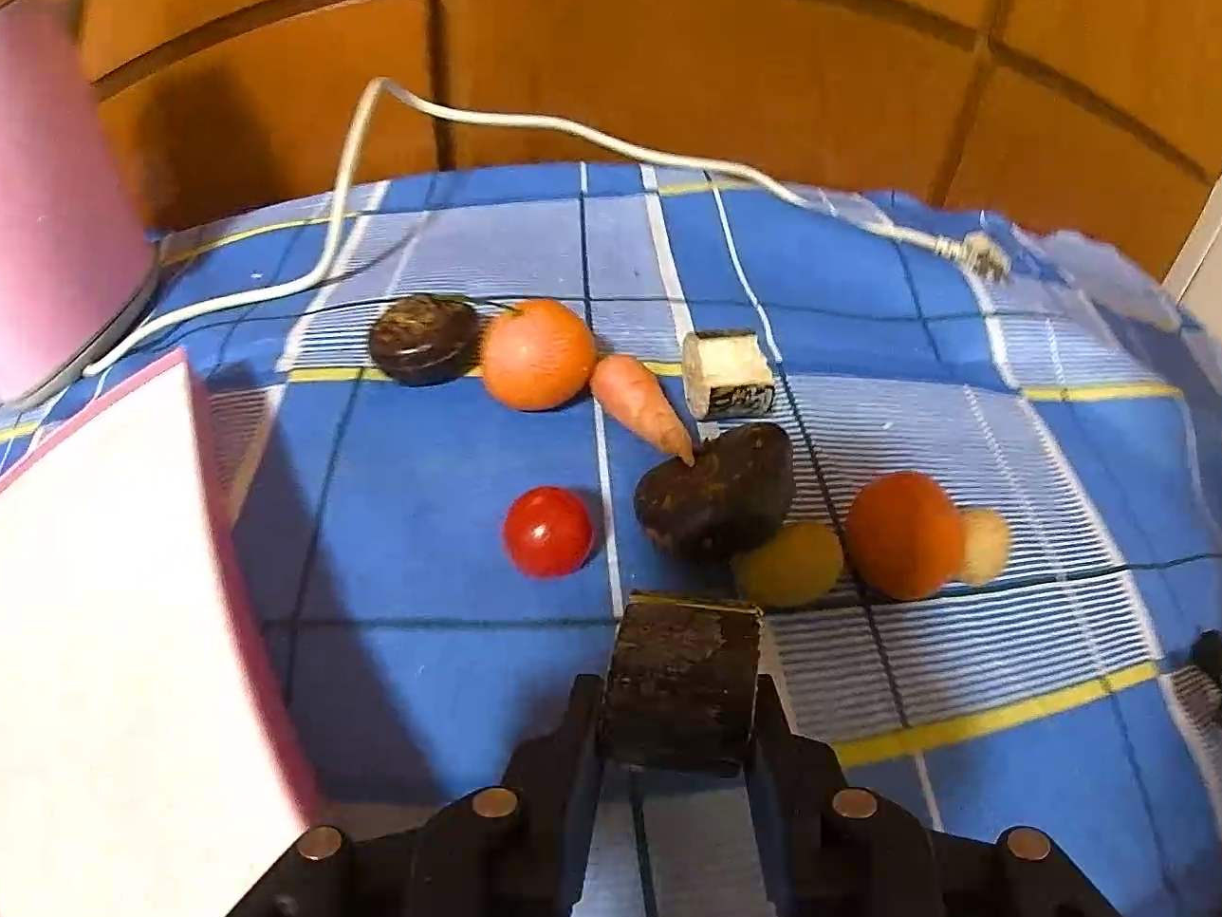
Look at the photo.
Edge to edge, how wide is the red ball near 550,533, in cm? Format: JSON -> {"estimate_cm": 2.5}
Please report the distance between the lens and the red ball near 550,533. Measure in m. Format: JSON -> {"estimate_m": 0.155}
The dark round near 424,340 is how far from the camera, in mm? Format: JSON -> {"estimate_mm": 191}
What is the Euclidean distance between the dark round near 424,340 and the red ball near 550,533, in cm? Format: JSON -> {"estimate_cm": 9.8}
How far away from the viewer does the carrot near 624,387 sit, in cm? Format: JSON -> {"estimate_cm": 19.4}
